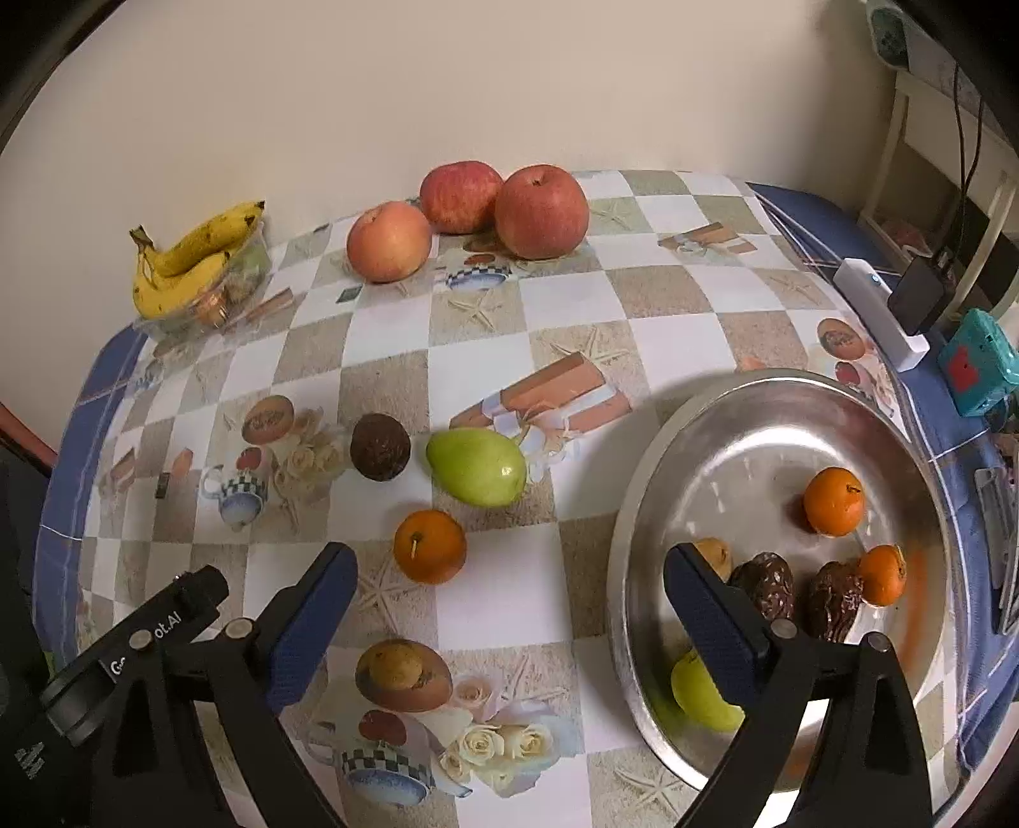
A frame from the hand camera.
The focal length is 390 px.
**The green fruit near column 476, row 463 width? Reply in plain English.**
Best guess: 47mm.

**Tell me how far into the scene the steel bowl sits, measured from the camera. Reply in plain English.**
Approximately 196mm.

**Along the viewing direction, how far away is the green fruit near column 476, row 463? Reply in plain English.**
Estimated at 183mm.

